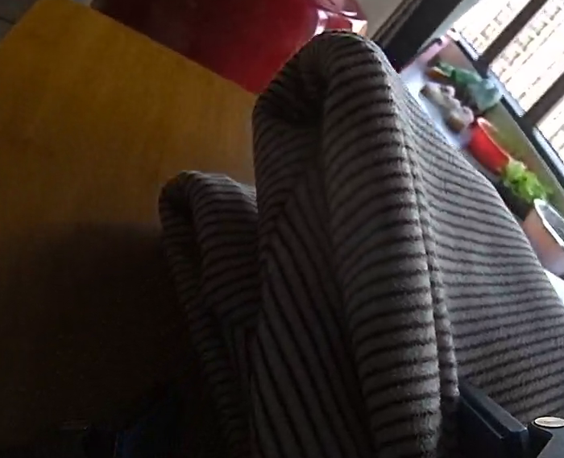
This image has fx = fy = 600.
Operator: Along the viewing direction, how far away is point (324,311)?
Robot: 12.8 cm
Operator: i need the depth for point (250,18)
Robot: 50.1 cm
Operator: Tell me the distance from the viewpoint to point (548,145).
Robot: 282.9 cm
Operator: From where this photo was taken, how far away is point (318,276)?
Robot: 13.2 cm
Operator: What is the distance between the camera and point (12,125)?
Robot: 20.6 cm
